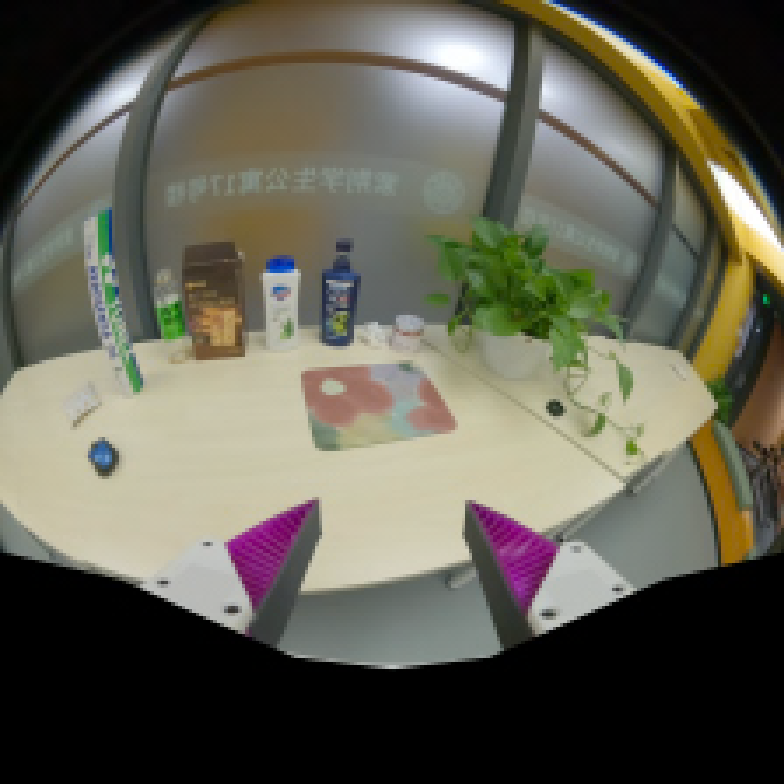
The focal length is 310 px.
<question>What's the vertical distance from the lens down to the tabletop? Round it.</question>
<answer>38 centimeters</answer>
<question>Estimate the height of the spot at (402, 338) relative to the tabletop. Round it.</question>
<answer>4 centimeters</answer>
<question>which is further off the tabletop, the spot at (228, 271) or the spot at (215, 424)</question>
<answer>the spot at (228, 271)</answer>
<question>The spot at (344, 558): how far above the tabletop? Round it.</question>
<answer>0 centimeters</answer>
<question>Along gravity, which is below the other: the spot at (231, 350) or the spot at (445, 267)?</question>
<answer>the spot at (231, 350)</answer>
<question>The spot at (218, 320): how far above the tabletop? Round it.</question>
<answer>10 centimeters</answer>
